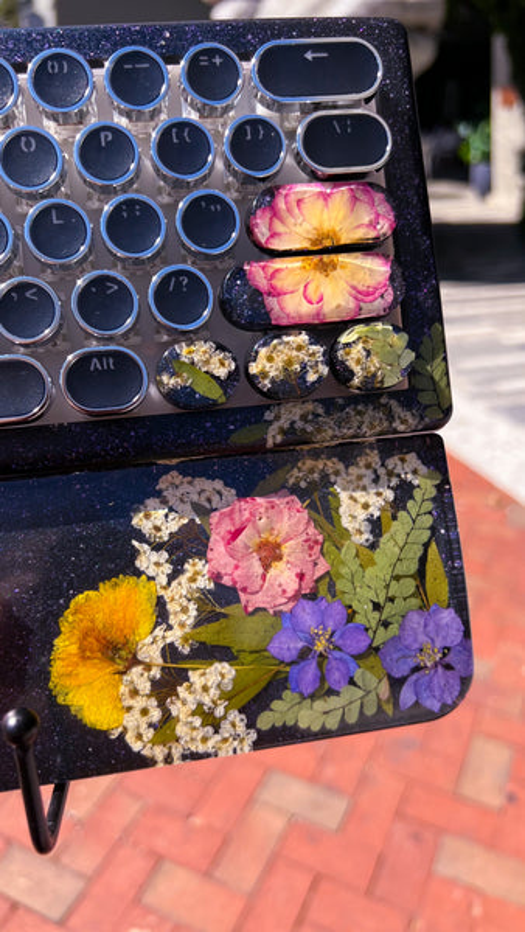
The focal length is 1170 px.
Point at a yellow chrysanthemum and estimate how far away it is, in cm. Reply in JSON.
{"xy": [101, 648], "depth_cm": 30.0}
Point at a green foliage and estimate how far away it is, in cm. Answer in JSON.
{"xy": [387, 569], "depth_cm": 31.2}
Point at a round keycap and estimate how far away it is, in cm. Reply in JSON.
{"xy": [104, 379], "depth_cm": 29.3}
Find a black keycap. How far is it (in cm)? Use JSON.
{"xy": [316, 70], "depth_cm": 30.3}
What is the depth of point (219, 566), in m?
0.31
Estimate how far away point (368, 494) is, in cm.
31.3
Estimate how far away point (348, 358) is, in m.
0.30
